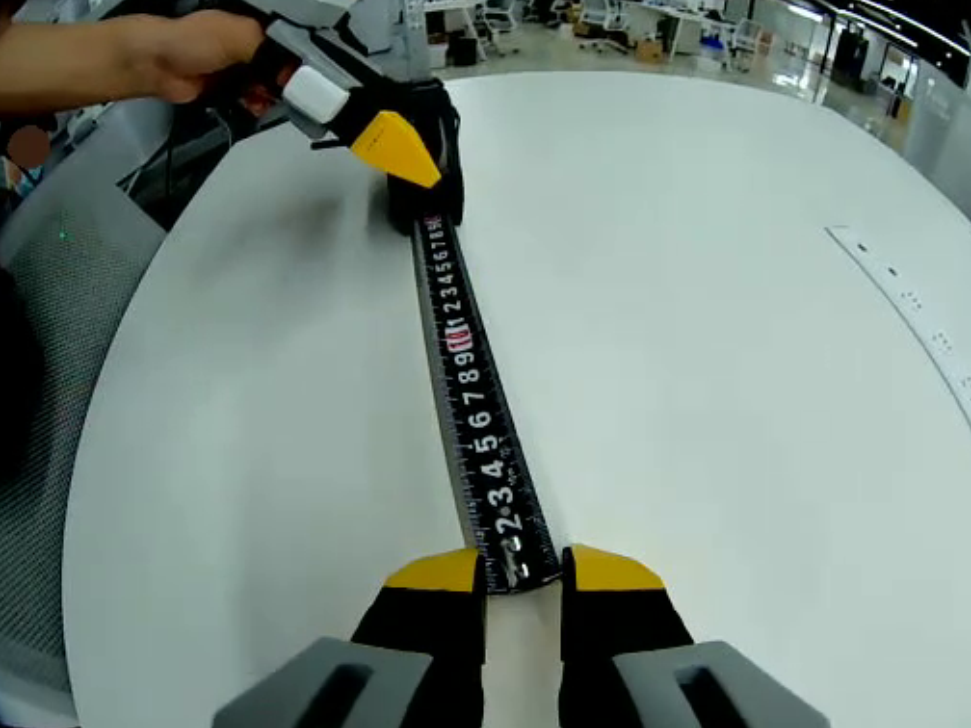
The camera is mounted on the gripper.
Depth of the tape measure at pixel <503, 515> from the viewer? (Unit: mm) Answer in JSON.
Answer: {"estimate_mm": 114}
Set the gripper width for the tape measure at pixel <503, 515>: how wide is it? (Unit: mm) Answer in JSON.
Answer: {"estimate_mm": 26}
